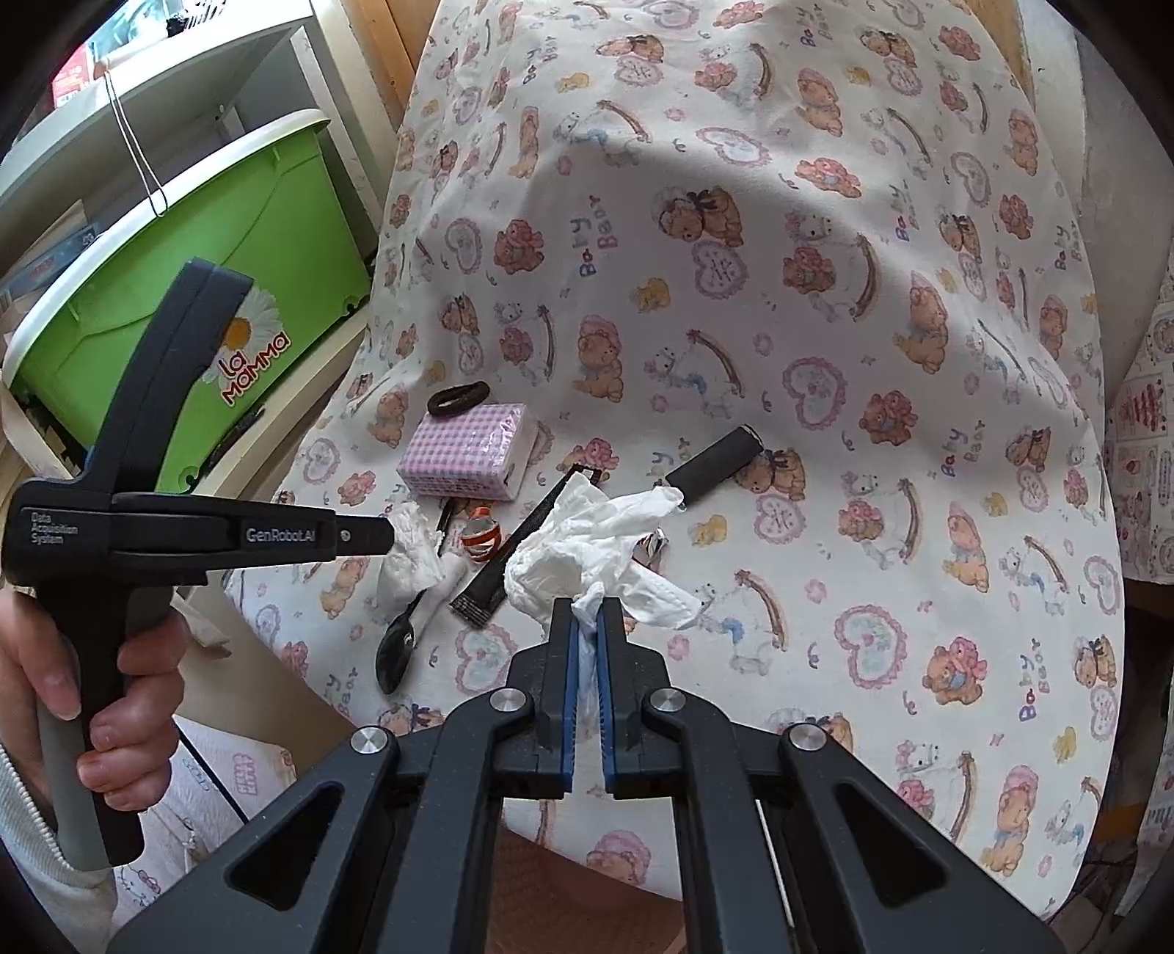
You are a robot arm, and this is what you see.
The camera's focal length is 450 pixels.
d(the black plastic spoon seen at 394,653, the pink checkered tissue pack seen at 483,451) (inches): 4
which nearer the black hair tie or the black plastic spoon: black plastic spoon
